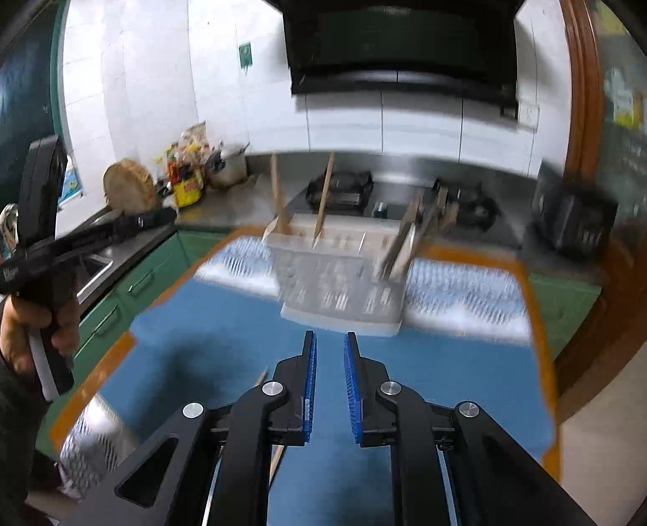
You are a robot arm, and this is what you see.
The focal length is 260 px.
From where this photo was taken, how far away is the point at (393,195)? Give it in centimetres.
88.0 cm
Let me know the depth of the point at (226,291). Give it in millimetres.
476 mm
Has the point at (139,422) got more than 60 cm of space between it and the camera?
no
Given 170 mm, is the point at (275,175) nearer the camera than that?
no
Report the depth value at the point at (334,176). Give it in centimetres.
93.6 cm
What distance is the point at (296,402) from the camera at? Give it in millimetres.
72 mm
